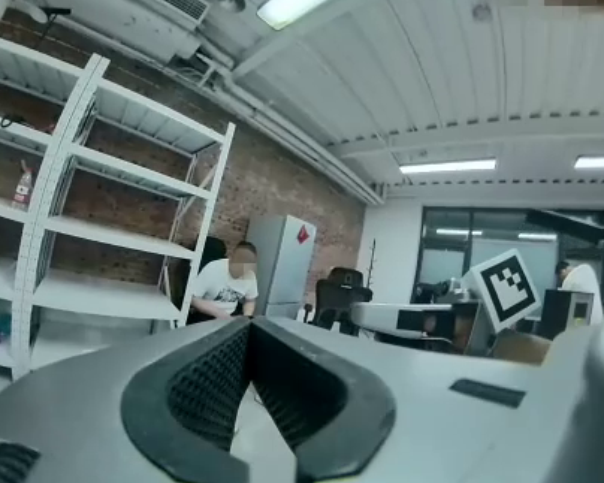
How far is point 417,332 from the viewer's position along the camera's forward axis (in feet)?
0.695

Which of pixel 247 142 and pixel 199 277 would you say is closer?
pixel 199 277

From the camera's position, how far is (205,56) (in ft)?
4.585

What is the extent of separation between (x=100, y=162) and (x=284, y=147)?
2340 mm

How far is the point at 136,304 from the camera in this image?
121.3cm

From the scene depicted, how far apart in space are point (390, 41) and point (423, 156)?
7.014ft

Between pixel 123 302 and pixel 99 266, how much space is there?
57.3 cm

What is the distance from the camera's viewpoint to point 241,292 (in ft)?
5.791

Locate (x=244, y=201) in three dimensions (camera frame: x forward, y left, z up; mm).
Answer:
(2443, 637, 451)

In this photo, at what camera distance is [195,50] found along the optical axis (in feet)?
4.125

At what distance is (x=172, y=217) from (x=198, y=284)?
727 mm

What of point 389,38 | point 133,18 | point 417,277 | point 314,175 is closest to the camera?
point 133,18

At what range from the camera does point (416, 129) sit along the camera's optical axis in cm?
257.2

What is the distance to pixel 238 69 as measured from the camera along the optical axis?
1.653 meters

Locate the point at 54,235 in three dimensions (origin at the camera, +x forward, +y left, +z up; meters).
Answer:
(1.018, 1.739, -0.023)

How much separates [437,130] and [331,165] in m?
1.459

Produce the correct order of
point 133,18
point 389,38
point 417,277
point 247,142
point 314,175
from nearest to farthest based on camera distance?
point 133,18 < point 389,38 < point 247,142 < point 314,175 < point 417,277

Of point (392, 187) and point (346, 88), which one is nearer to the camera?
point (346, 88)

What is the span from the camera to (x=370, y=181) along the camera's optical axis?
4.575 metres

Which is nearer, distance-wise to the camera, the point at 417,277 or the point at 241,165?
the point at 241,165

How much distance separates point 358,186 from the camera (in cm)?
390.8

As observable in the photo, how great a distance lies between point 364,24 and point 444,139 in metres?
1.656

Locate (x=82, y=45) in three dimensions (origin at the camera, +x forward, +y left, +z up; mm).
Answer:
(860, 1718, 1611)
